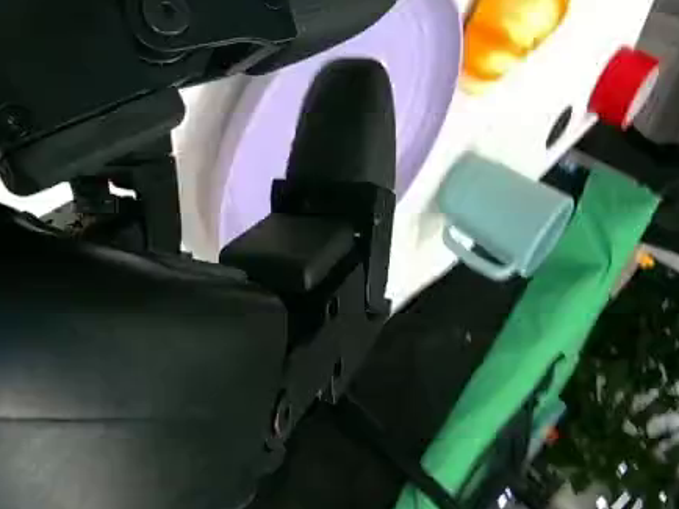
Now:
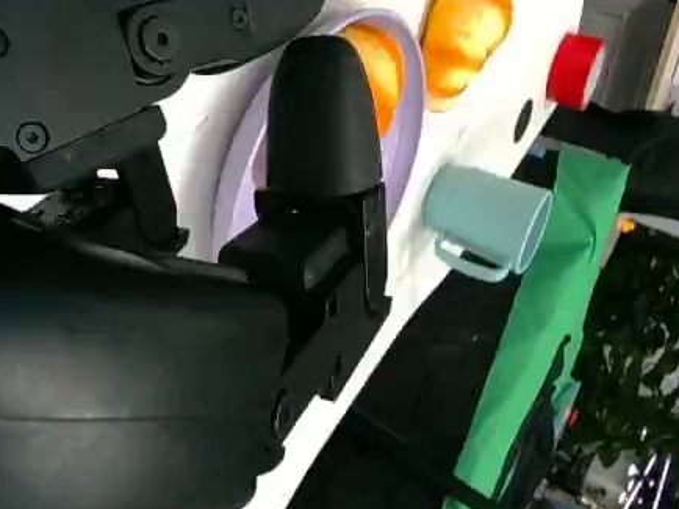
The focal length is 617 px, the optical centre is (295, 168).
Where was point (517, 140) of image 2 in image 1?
[549, 145]
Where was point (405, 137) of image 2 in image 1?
[431, 116]
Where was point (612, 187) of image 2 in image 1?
[638, 215]
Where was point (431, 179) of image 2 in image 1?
[451, 165]
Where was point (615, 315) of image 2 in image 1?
[615, 348]
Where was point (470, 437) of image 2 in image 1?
[443, 432]
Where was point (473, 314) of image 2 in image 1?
[469, 313]
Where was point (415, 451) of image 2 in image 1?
[386, 435]
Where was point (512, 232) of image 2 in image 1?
[524, 232]
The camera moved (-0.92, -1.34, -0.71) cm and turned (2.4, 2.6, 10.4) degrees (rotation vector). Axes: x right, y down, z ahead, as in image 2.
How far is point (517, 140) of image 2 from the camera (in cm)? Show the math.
Match in image 1: (549, 145)
Lens distortion: small
With the camera's turn undone = (549, 145) rotated by (-2.4, -2.6, -10.4) degrees = (511, 129)
Disparity in y = 129 - 140 = -11 px
Pixels from centre = 129 - 168 = -39 px
Depth = (focal length * move down - pixels from centre * move ahead) / disparity = (617 * (-1.34) - (-39) * (-0.71)) / (-11) = (-826.78 - 27.69) / (-11) = -854.47 / (-11) = 77.7 cm
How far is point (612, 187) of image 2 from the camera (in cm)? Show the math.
Match in image 1: (638, 215)
Lens distortion: small
With the camera's turn undone = (638, 215) rotated by (-2.4, -2.6, -10.4) degrees = (608, 181)
Disparity in y = 181 - 187 = -6 px, too small to triangulate
Depth by eye ~ 116.9 cm
